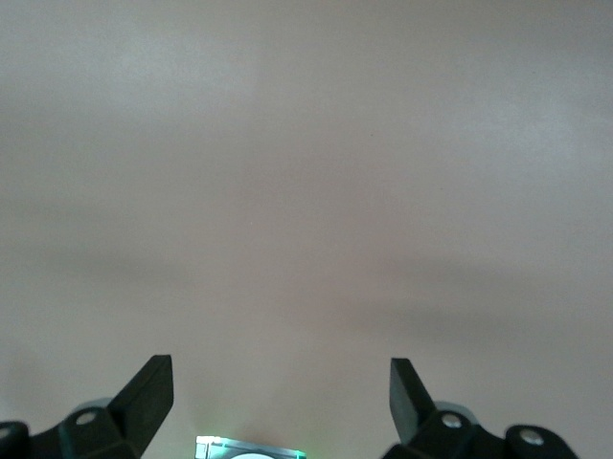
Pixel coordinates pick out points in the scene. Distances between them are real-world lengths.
Operator: What is the distance between the point at (434, 211) and the point at (447, 397), measured point to point? Use a full sentence.
Robot: The point at (447, 397) lies at a distance from the point at (434, 211) of about 0.317 metres.
Operator: The point at (397, 105) and the point at (54, 409): distance? Use a full sentence.
Robot: The Euclidean distance from the point at (397, 105) to the point at (54, 409) measures 0.768 metres.
Operator: What's the z-distance of the point at (397, 105) from the camera? Use a full sentence.
Robot: The point at (397, 105) has a depth from the camera of 0.521 metres.
Operator: Looking at this photo, what's the depth of the point at (447, 397)? Use a full sentence.
Robot: In this image, the depth of the point at (447, 397) is roughly 0.614 metres.
